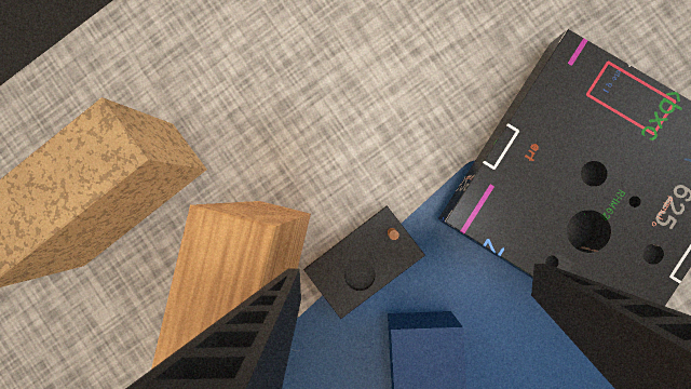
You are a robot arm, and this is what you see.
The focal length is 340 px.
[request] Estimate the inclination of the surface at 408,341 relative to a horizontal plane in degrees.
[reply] 0
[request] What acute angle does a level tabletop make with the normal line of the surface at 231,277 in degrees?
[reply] 90
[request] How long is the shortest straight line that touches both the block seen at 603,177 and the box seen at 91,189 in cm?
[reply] 17.1
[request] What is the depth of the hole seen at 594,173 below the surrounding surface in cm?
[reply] 1.0
